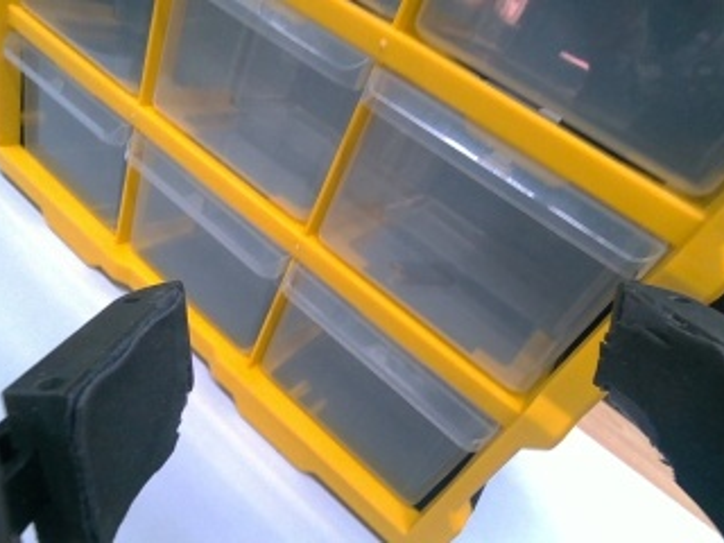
[request] how long the drawer located at (503,254) is?
[reply] Probably 111 mm.
